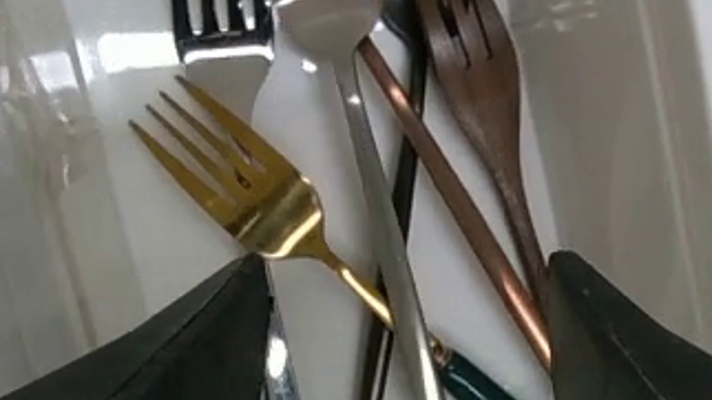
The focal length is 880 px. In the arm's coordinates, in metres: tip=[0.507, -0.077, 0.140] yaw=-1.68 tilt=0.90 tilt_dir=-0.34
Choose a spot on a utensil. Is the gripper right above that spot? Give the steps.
Utensil: pixel (228, 54)
Where the gripper would land: (329, 233)
Gap right in the picture ≈ -0.026 m
Gap up in the picture ≈ 0.047 m
Picture right, in the arm's axes = (cos(yaw), sin(yaw)) = (cos(-1.68), sin(-1.68)) = (-0.109, -0.994)
Picture up, in the arm's axes = (-sin(yaw), cos(yaw)) = (0.994, -0.109)
Move = gap right × picture right + gap up × picture up = -0.026 × (-0.109, -0.994) + 0.047 × (0.994, -0.109) = (0.050, 0.021) m
New position = tip + move = (0.507, -0.077) + (0.050, 0.021) = (0.557, -0.056) m
Distance to move = √(0.050² + 0.021²) = 0.054 m
Lined up (within 0.02 m)? 0.054 ≥ 0.02, so no
